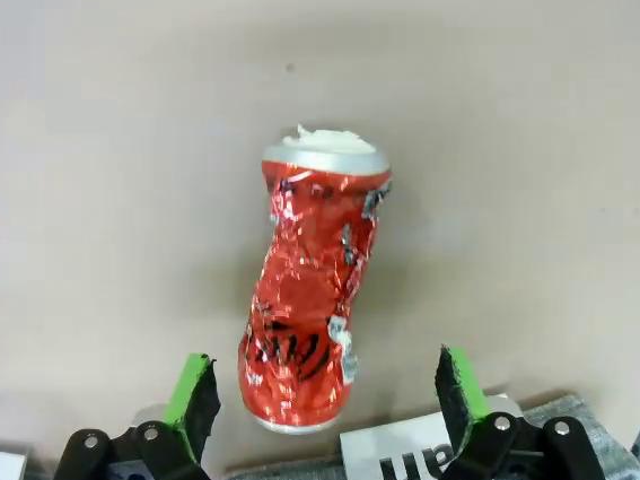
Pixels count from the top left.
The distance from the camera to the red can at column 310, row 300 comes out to 16.1 centimetres.
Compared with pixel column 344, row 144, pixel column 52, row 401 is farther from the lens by 6.2 centimetres.
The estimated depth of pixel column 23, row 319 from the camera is 19.4 centimetres.
